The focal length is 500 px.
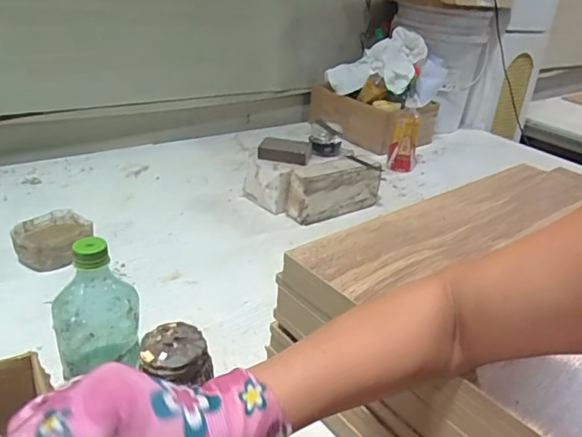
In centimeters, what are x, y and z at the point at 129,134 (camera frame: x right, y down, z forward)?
(-40.9, -21.4, 128.1)

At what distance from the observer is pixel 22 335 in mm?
638

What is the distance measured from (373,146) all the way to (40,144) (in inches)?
32.15

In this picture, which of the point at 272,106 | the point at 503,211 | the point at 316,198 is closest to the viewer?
the point at 503,211

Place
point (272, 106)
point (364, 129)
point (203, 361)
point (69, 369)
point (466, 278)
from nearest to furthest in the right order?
1. point (466, 278)
2. point (203, 361)
3. point (69, 369)
4. point (364, 129)
5. point (272, 106)

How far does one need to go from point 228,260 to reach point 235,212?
185 millimetres

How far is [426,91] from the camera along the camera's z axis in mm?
1351

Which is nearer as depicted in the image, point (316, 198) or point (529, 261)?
point (529, 261)

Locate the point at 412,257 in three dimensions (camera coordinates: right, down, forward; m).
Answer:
(0.137, 0.044, 0.550)

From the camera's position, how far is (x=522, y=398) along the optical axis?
37.6 cm

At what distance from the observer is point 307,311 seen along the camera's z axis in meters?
0.531

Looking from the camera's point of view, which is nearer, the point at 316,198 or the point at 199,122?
the point at 316,198

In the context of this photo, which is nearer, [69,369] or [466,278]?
[466,278]

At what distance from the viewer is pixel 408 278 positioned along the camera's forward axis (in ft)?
1.685

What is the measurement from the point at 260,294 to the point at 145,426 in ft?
1.693

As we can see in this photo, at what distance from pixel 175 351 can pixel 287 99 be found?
122.4 cm

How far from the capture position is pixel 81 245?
1.517 ft

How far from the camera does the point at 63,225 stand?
81.1 centimetres

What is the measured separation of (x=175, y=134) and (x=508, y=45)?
1.114m

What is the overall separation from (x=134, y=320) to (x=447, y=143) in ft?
4.070

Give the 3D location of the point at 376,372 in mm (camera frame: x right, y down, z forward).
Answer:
(58, 105, 334)

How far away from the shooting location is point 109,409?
236 millimetres

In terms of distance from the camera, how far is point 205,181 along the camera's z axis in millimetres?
1124
